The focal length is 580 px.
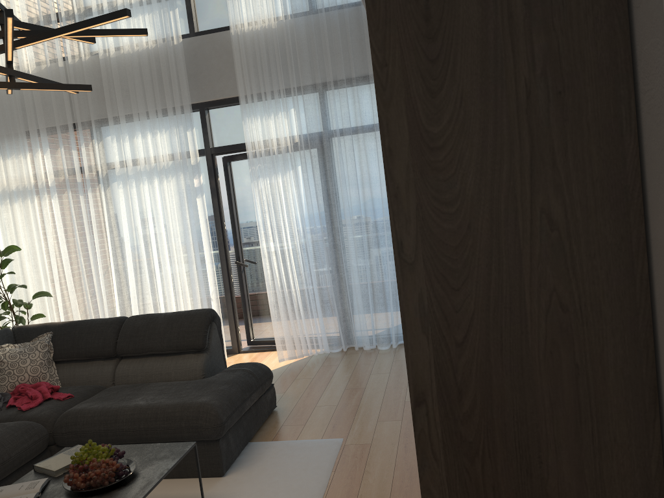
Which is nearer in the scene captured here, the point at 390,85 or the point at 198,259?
the point at 390,85

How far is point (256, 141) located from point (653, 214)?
187 inches

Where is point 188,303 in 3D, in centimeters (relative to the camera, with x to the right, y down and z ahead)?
(-139, 53, 557)

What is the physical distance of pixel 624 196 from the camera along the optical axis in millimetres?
730

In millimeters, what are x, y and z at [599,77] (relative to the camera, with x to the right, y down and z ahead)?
(335, -215, 720)

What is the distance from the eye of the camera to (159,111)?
5409mm

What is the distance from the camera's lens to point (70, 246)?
576cm

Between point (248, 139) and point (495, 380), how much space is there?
4.71 m

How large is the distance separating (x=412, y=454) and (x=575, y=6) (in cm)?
275

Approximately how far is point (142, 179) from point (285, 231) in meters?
1.52

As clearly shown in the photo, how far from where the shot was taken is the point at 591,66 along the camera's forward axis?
28.4 inches

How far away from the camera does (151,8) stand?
5.42 metres

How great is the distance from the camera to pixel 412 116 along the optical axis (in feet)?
2.51

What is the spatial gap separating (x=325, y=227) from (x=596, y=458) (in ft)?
14.8

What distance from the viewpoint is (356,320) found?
536cm

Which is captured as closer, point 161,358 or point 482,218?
point 482,218

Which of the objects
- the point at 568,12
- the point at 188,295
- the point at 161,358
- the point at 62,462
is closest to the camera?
the point at 568,12

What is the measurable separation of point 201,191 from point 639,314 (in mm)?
4995

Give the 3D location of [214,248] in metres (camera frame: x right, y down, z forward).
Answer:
(-1.18, 0.00, 5.77)

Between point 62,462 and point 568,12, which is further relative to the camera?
point 62,462

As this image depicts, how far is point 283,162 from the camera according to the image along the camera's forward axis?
528cm

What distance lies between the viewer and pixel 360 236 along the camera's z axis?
520 cm

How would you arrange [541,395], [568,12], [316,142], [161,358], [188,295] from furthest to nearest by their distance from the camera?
[188,295], [316,142], [161,358], [541,395], [568,12]
